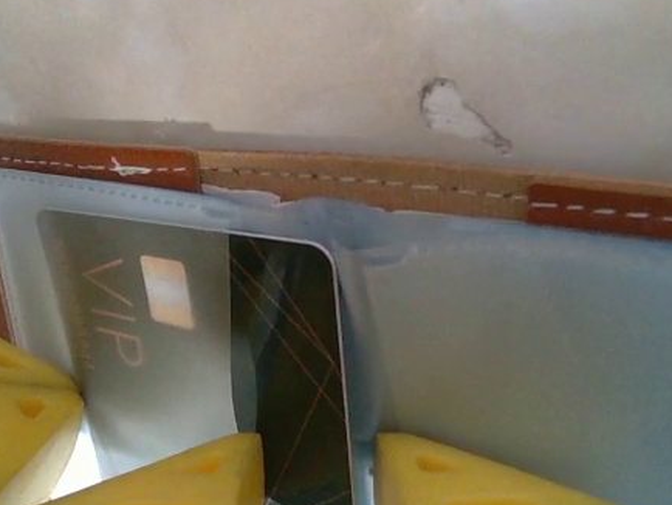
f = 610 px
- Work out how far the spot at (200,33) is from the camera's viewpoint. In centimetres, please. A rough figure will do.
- 8 cm
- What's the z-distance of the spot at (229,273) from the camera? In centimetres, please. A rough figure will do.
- 9 cm
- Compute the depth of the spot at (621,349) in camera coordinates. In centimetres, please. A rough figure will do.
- 7 cm
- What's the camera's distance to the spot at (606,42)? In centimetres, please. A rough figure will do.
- 6 cm
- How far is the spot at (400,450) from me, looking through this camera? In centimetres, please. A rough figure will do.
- 8 cm
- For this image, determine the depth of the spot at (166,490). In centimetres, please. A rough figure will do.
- 7 cm
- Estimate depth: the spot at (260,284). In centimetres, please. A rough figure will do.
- 9 cm
